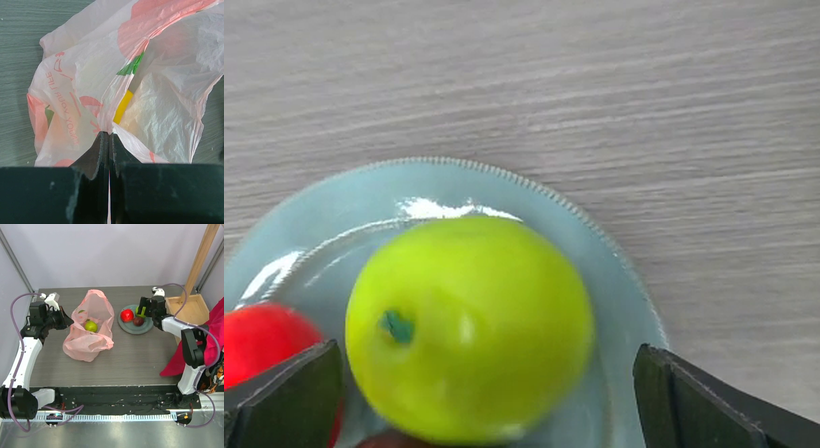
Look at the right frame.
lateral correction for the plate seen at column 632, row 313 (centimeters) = right: 5.3
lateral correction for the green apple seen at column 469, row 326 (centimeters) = left: 0.5
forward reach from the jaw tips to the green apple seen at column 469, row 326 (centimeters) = 0.7
